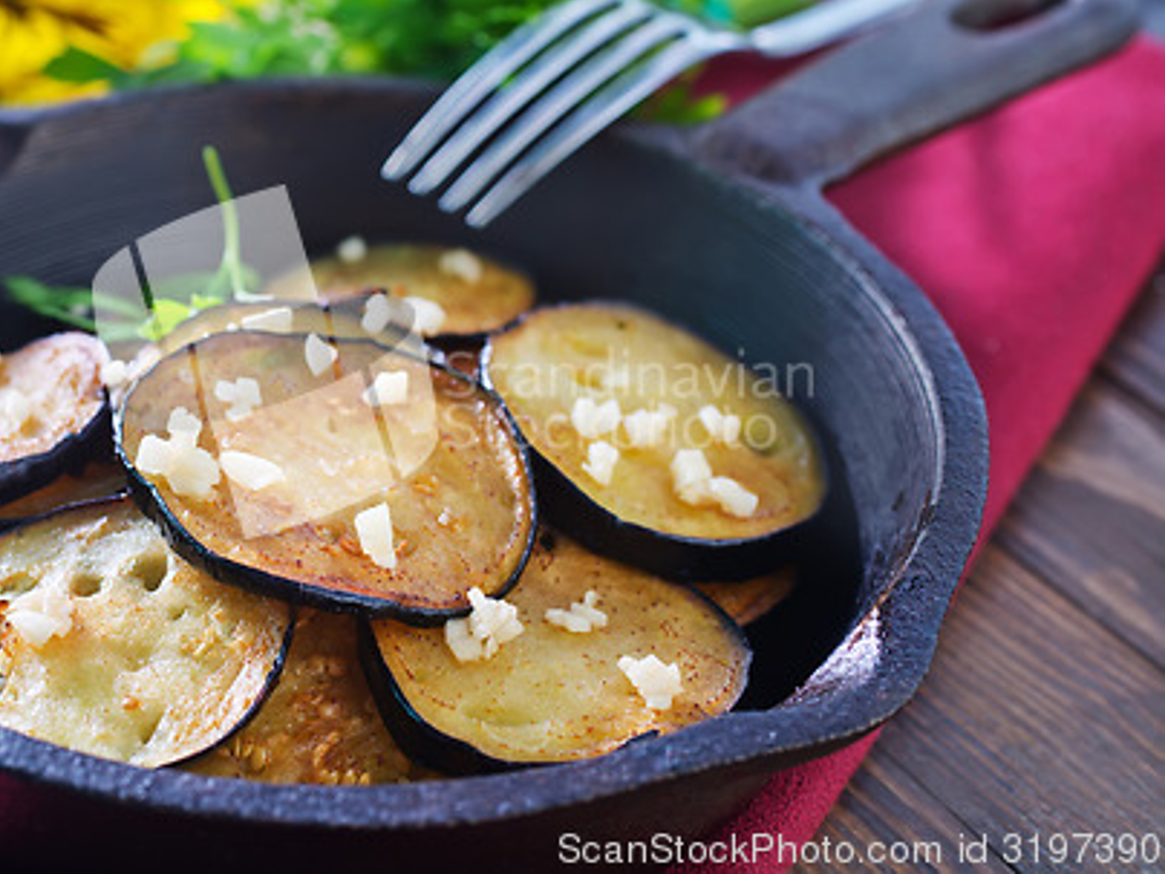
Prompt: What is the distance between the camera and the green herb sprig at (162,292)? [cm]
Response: Around 35.6cm

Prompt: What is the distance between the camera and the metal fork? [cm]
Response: Around 39.8cm

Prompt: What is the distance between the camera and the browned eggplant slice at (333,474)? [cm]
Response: Around 30.5cm

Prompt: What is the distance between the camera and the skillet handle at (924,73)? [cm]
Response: Around 38.7cm

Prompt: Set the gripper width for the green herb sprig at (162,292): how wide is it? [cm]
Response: Around 3.5cm

